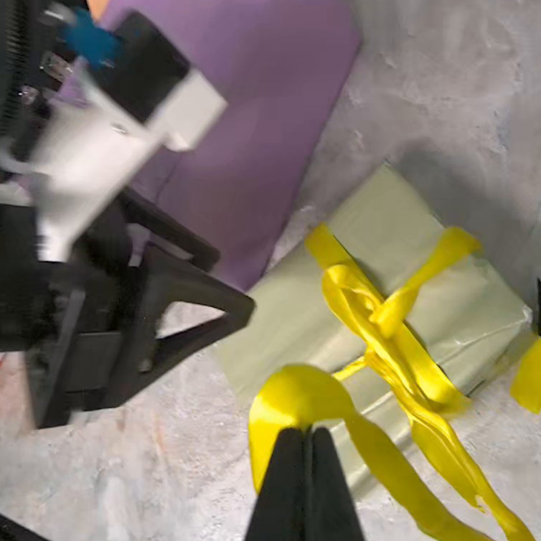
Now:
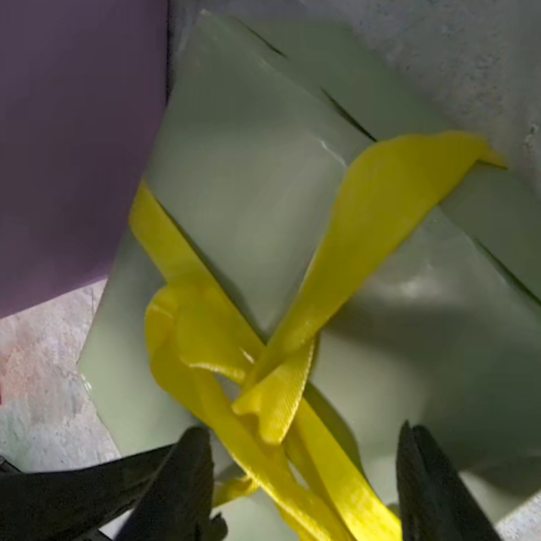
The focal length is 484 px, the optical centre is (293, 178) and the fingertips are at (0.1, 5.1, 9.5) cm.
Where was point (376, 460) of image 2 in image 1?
[435, 344]
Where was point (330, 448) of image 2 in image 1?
[411, 340]
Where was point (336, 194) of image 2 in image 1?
[433, 242]
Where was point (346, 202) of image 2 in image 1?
[439, 244]
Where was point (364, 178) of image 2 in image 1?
[447, 237]
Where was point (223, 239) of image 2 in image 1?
[370, 251]
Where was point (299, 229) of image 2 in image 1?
[413, 254]
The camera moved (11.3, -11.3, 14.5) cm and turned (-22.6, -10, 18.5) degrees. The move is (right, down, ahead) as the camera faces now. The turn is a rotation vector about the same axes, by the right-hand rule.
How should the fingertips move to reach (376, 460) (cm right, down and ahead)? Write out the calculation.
Same point in image 1: (435, 344)
Lens distortion: small
With the camera's turn undone = (435, 344) rotated by (22.6, 10, -18.5) degrees = (542, 85)
Shift in y = 85 - 460 = -375 px
Pixels from centre = 85 - 178 = -93 px
Depth = (focal length · move down - pixels from centre · move ahead) / shift = (484 · (-11.3) - (-93) · 14.5) / (-375) = (-5469.2 - (-1348.5)) / (-375) = -4120.7 / (-375) = 11.0 cm
Right of the camera ≈ 1.9 cm
Down from the camera ≈ 6.0 cm
Offset = (right, down, depth) - fingertips = (1.9, 6.0, 11.0) - (0.1, 5.1, 9.5) = (1.8, 0.9, 1.5) cm
Would the fingertips close on that exact spot? maybe
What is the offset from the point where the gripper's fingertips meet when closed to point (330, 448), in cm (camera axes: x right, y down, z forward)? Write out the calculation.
Same point in image 1: (411, 340)
Lens distortion: small
With the camera's turn undone = (411, 340) rotated by (22.6, 10, -18.5) degrees = (516, 89)
Shift in y = 89 - 448 = -359 px
Pixels from centre = 89 - 178 = -89 px
Depth = (focal length · move down - pixels from centre · move ahead) / shift = (484 · (-11.3) - (-89) · 14.5) / (-359) = (-5469.2 - (-1290.5)) / (-359) = -4178.7 / (-359) = 11.6 cm
Right of the camera ≈ 0.9 cm
Down from the camera ≈ 6.0 cm
Offset = (right, down, depth) - fingertips = (0.9, 6.0, 11.6) - (0.1, 5.1, 9.5) = (0.8, 0.9, 2.1) cm
Would the fingertips close on that exact spot? no
